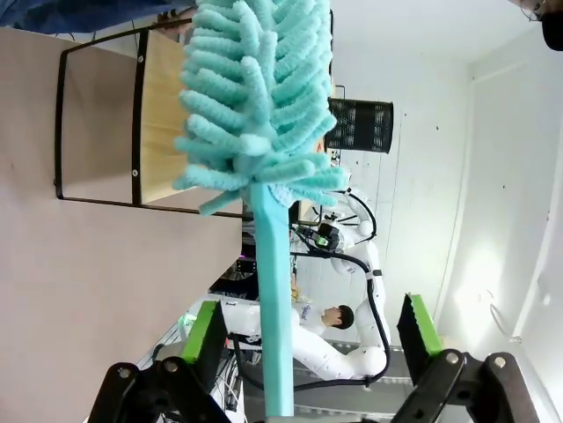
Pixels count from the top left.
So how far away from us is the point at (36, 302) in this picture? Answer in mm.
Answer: 335 millimeters
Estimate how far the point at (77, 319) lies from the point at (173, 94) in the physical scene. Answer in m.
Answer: 0.372 meters
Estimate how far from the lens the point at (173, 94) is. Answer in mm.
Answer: 367 millimeters
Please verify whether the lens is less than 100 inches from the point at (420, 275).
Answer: no
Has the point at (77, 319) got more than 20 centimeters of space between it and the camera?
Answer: yes
